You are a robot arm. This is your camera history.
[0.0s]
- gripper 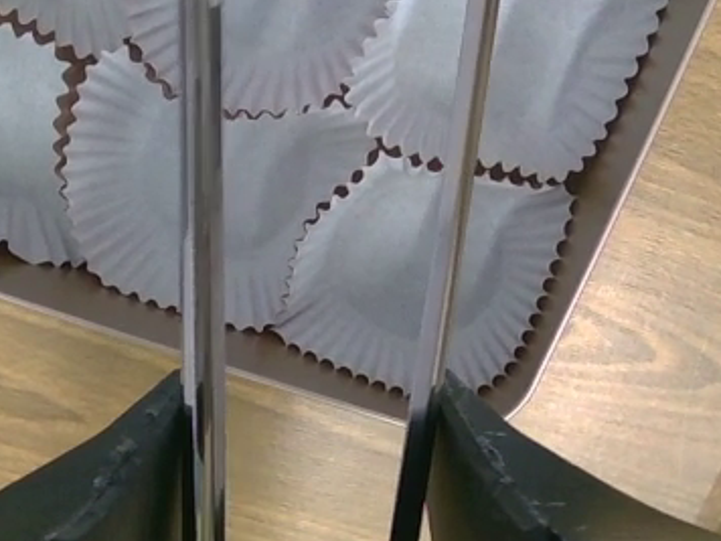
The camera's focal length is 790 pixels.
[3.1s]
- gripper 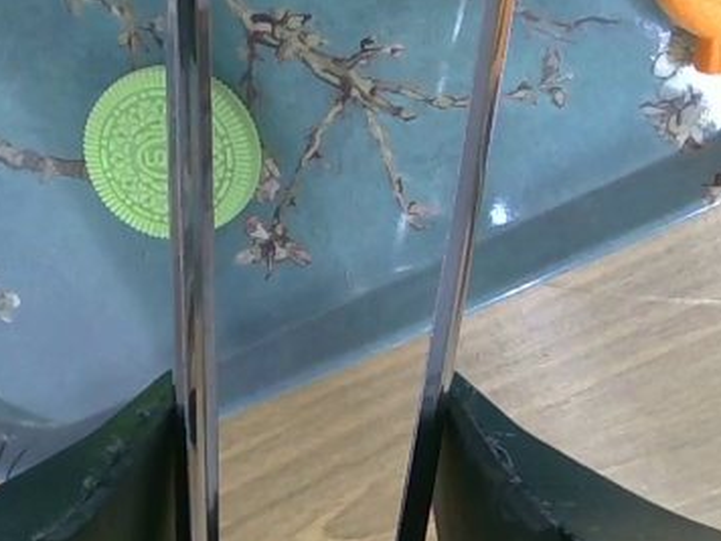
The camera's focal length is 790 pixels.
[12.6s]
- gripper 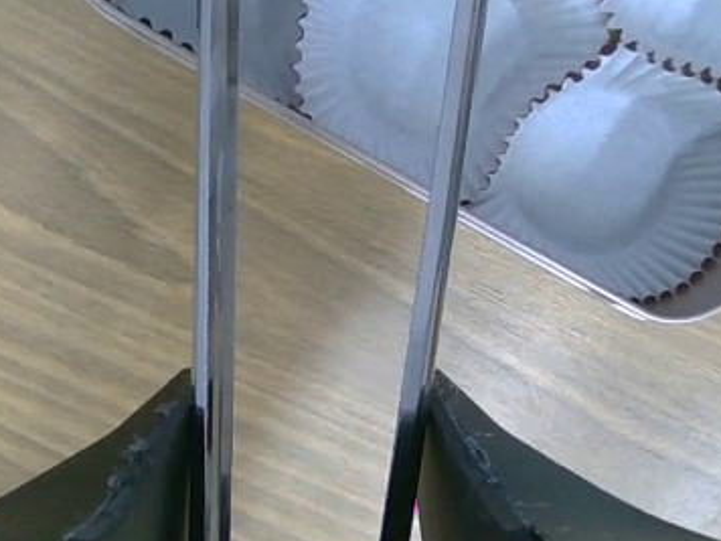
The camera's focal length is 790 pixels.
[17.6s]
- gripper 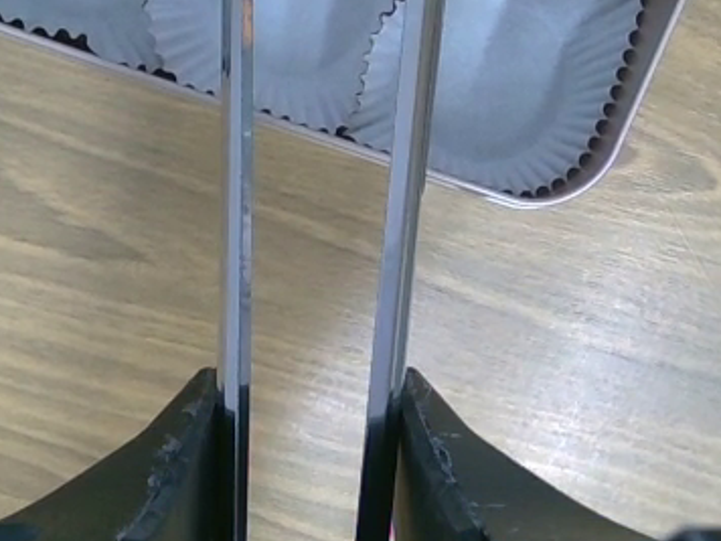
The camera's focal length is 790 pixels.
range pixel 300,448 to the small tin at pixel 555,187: 129 mm.
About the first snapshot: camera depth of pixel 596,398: 254 mm.
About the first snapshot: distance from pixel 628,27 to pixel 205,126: 108 mm.
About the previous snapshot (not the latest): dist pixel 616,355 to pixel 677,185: 59 mm.
